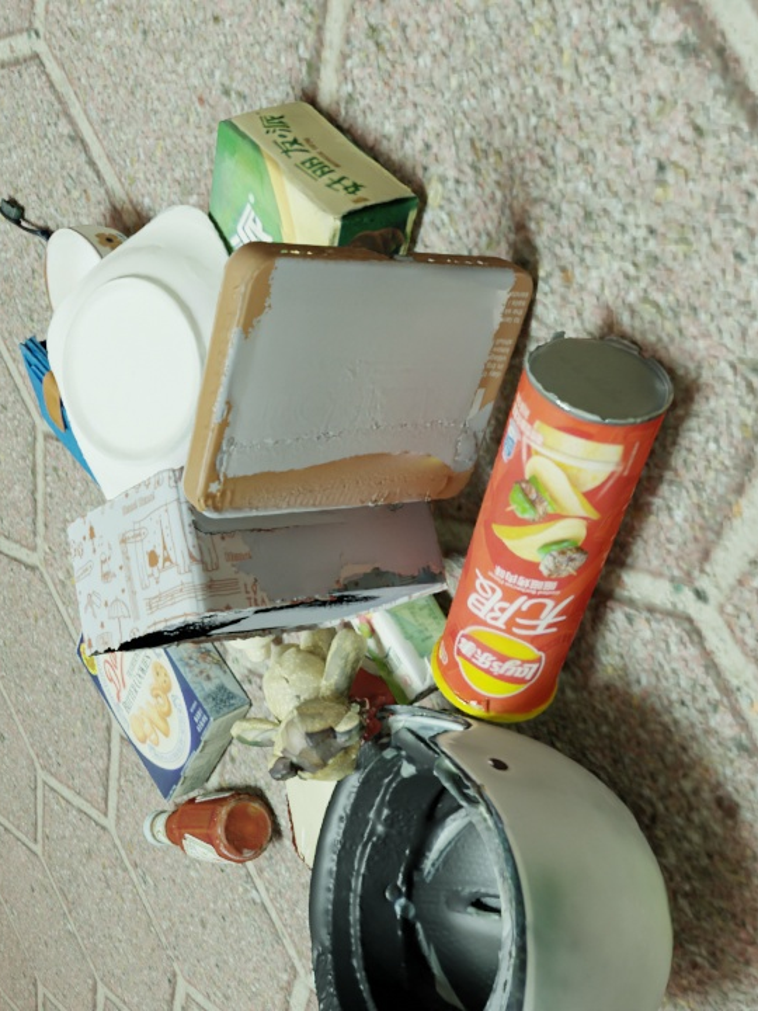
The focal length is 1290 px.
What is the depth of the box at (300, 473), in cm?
67.0
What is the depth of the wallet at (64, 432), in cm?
111.0
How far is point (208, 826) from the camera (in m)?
1.153
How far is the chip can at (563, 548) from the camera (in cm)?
65.8
